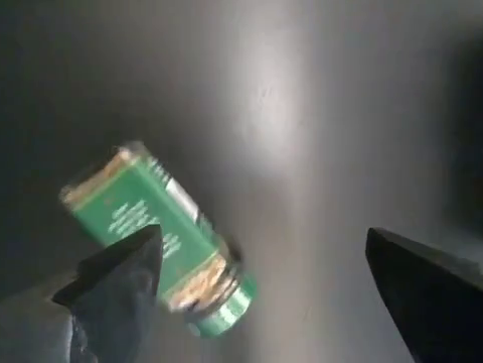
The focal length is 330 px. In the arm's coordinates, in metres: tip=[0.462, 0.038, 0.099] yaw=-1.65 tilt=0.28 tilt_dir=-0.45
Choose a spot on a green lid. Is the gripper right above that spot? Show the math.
Green lid: at (210, 327)
Spot straight below the gripper: (238, 198)
Error right in the picture ≈ -0.018 m
Error up in the picture ≈ -0.060 m
Picture right, in the arm's axes = (cos(yaw), sin(yaw)) = (cos(-1.65), sin(-1.65)) = (-0.079, -0.997)
Picture up, in the arm's axes = (-sin(yaw), cos(yaw)) = (0.997, -0.079)
Move = error right * picture right + error up * picture up = -0.018 * (-0.079, -0.997) + (-0.060) * (0.997, -0.079) = (-0.058, 0.023) m
New position = tip + move = (0.462, 0.038) + (-0.058, 0.023) = (0.404, 0.061) m
Distance to move = sqrt((-0.058)^2 + 0.023^2) = 0.062 m
Lined up (within 0.02 m)? 0.062 >= 0.02, so no
